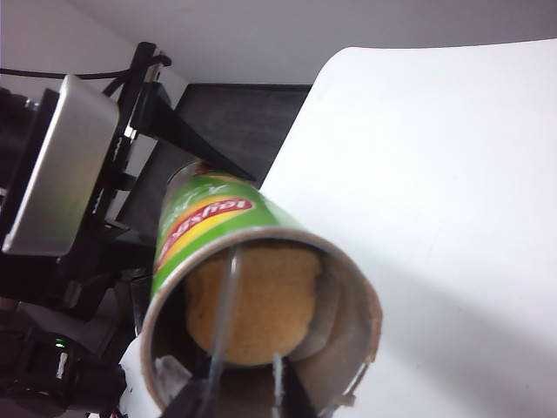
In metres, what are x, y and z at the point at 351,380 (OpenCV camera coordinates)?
(0.021, 0.053, 0.121)

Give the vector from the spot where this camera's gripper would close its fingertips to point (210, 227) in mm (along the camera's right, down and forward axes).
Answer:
(-12, -31, 20)

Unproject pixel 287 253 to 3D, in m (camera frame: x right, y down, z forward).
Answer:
(0.001, 0.015, 0.129)

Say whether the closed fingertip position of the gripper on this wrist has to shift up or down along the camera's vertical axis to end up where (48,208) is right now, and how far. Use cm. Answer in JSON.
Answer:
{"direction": "up", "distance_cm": 3.7}

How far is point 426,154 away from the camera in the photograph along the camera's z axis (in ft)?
1.409

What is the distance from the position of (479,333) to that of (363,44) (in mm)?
1230

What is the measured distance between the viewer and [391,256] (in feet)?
1.341

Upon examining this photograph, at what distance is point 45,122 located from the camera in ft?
0.515

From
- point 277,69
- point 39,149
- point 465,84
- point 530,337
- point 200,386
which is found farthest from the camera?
point 277,69

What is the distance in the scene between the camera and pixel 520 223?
327 millimetres

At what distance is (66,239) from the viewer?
0.169 m

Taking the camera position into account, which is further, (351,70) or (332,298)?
(351,70)

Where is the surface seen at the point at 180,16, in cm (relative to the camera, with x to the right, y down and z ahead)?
(-50.1, -92.8, 193.5)

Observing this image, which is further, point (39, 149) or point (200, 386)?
point (39, 149)

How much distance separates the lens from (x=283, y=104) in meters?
2.149

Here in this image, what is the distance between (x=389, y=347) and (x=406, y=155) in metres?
0.210

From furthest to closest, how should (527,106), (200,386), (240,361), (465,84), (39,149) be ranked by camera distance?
(465,84) > (527,106) > (39,149) > (240,361) > (200,386)

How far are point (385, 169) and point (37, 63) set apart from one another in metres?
2.897

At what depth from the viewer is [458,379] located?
31.4 centimetres

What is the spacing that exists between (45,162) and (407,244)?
33.2 centimetres

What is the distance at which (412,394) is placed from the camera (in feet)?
1.102

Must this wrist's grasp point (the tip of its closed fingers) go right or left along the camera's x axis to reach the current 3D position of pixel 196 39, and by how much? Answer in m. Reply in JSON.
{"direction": "left", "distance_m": 0.463}

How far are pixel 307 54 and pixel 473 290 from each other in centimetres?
149.5

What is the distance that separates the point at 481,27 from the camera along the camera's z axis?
966mm

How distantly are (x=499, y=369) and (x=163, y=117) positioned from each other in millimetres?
296

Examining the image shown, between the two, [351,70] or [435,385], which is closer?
[435,385]

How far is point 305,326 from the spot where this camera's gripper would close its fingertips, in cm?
4.2
